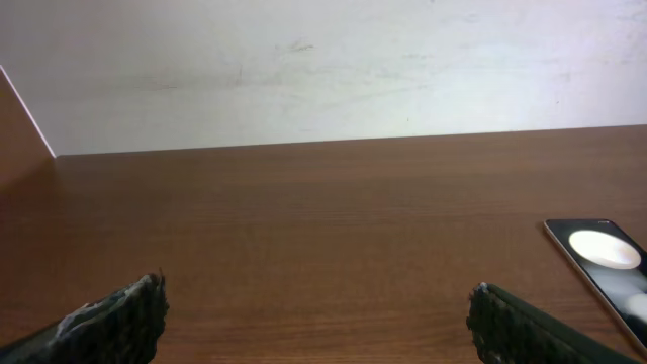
Does the spot at pixel x=490, y=313 lie farther from the camera than the spot at pixel x=625, y=79? nope
Does the spot at pixel x=336, y=196 lie farther from the camera than the spot at pixel x=376, y=64? nope
Does the spot at pixel x=153, y=21 lie farther from the camera than the spot at pixel x=50, y=223? yep
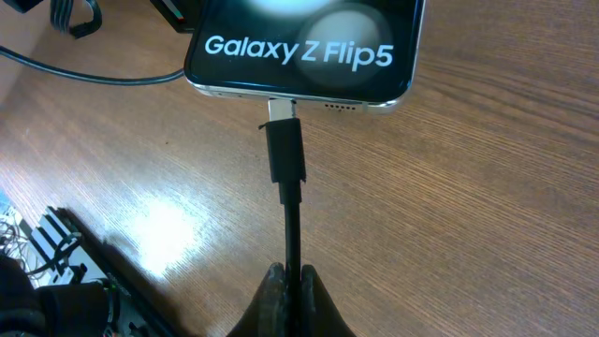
Does the spot at pixel x=65, y=235 lie farther from the camera than the spot at pixel x=338, y=36? yep
Does the spot at pixel x=577, y=90 lie farther from the camera than the spot at pixel x=154, y=204? nope
Does the spot at pixel x=90, y=206 lie farther from the camera than the spot at pixel x=477, y=178? yep
